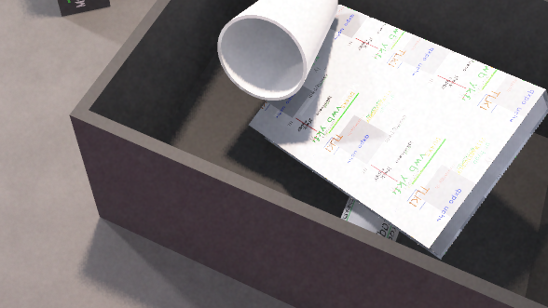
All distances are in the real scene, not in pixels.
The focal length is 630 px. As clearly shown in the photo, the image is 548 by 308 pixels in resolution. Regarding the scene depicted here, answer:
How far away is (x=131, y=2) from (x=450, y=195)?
1.476ft

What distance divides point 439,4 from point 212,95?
0.249 meters

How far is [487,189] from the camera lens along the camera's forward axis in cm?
50.6

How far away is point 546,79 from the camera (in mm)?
628

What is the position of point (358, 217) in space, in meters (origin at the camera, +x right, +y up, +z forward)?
(0.074, -0.056, 0.560)

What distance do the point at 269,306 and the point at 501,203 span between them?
0.260m

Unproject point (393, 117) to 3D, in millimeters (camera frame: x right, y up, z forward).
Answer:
(102, 31, 538)

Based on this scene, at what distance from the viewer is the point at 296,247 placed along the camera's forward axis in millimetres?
467

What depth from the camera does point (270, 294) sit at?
22.26 inches

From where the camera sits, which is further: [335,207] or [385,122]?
[335,207]

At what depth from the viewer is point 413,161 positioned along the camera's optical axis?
0.514 metres

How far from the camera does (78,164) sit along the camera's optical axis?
617mm

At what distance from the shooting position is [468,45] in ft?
2.073

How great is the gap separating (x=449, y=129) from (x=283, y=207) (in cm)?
16.7

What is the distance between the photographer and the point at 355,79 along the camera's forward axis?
0.573 meters
